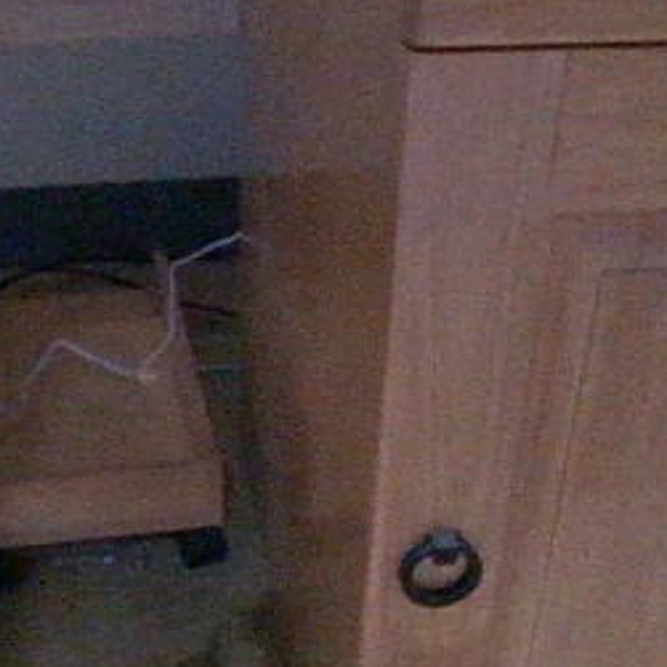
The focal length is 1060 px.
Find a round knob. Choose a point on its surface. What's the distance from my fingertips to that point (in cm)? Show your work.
Where the fingertips would meet: pixel (315, 646), depth ≈ 10.0 cm
Round knob: pixel (439, 570), depth ≈ 50.9 cm
Ahead = object depth - fingertip depth = 50.9 - 10.0 = 40.9 cm
Right of the fingertips ≈ 9.2 cm
Down from the fingertips ≈ 5.5 cm
Distance = √(ahead² + right² + down²) = √(40.9² + 9.2² + 5.5²) = 42.3 cm
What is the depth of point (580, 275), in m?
0.43
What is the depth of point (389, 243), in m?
0.42
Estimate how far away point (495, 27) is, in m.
0.37
